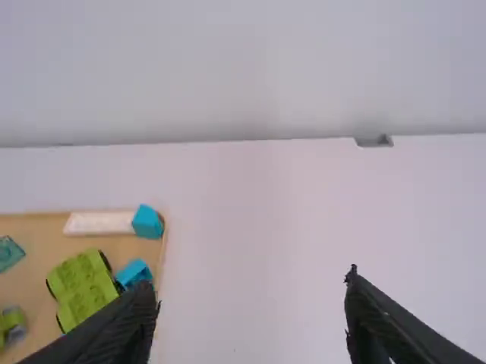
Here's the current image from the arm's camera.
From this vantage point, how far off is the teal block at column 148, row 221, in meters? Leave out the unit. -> 0.370
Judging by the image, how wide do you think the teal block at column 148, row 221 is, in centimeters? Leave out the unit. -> 4.2
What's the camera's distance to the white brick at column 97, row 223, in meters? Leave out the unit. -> 0.389
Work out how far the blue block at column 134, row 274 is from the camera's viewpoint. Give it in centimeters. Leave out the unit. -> 32.1
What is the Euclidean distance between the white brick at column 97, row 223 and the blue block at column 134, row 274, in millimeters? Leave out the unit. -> 112
